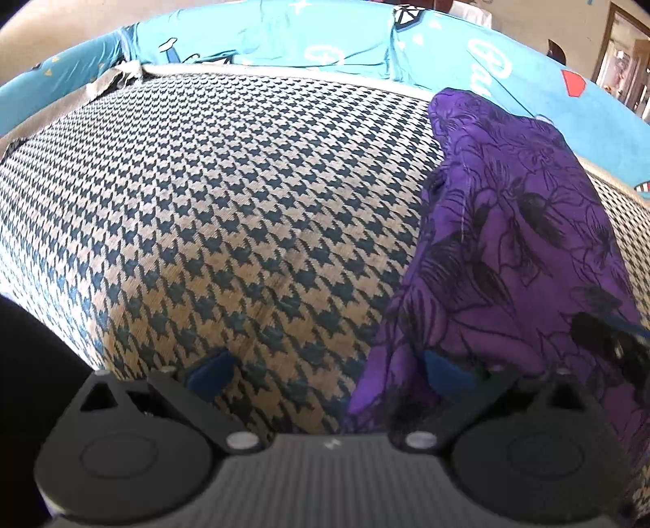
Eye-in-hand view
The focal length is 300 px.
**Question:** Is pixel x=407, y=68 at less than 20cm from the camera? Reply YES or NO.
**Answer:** NO

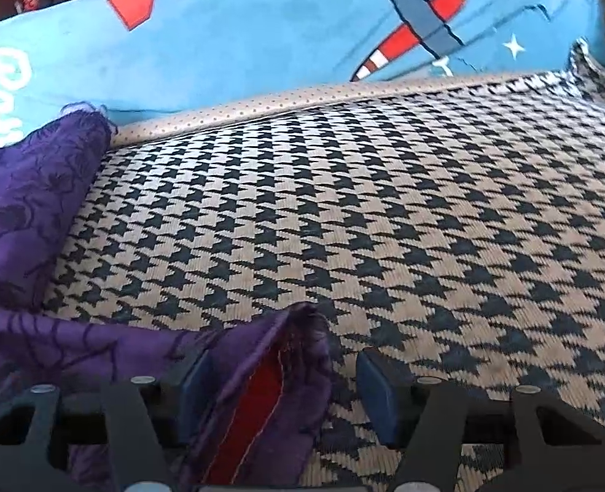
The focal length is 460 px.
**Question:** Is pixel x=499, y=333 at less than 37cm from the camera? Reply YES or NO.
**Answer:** YES

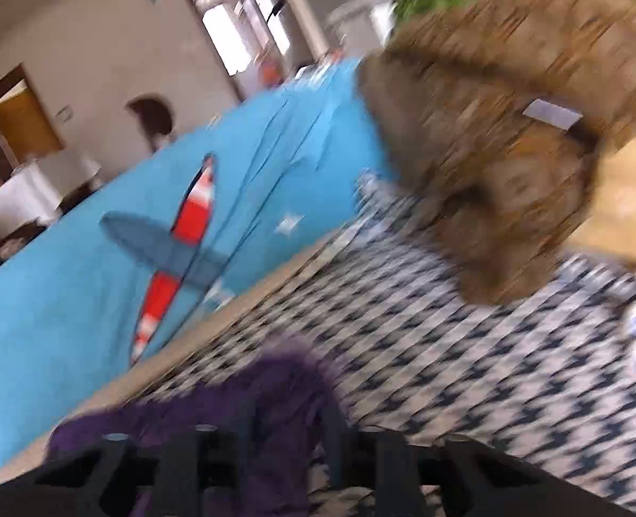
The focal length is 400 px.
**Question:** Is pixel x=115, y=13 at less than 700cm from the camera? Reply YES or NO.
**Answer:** YES

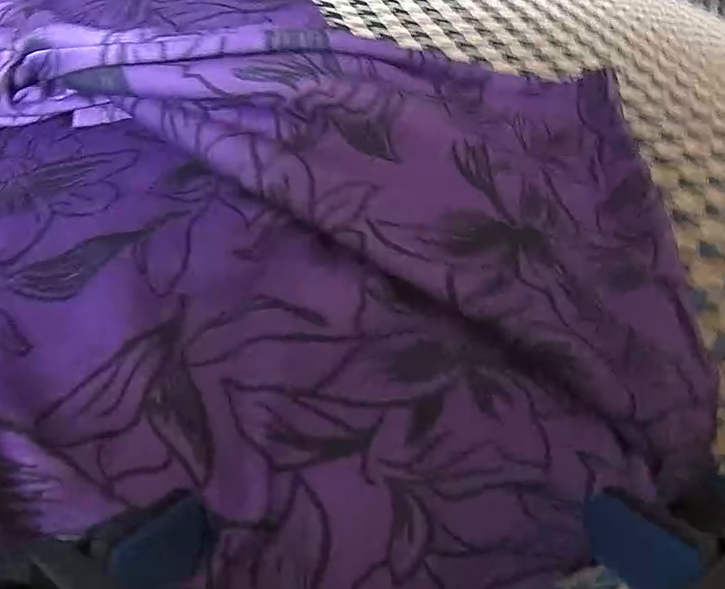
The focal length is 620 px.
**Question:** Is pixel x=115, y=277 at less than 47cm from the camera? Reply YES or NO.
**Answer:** YES

